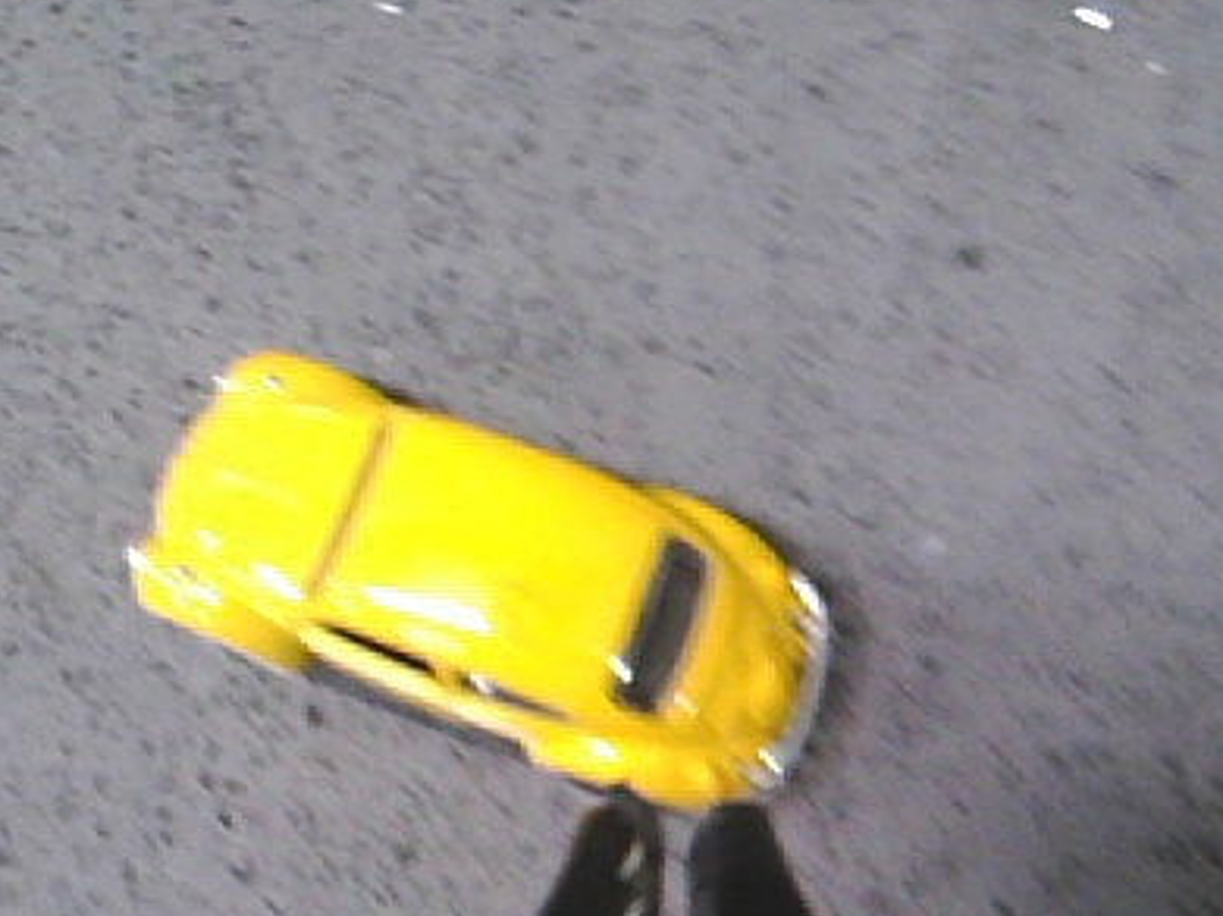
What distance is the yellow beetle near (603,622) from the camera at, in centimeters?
about 22.2 cm
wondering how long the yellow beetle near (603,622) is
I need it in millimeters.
about 109 mm
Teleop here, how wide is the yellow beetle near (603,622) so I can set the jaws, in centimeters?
about 4.3 cm
